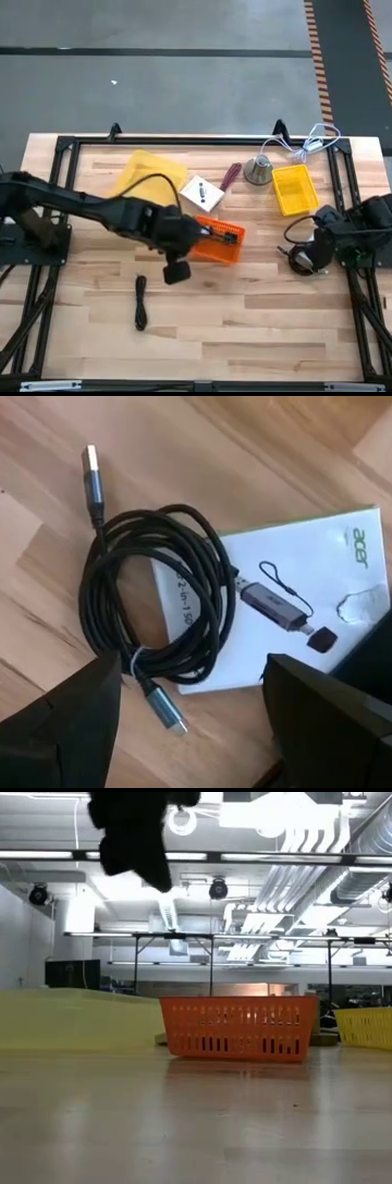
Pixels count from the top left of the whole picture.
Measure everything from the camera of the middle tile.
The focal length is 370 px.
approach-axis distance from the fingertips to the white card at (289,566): 0.088 m
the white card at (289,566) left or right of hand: right
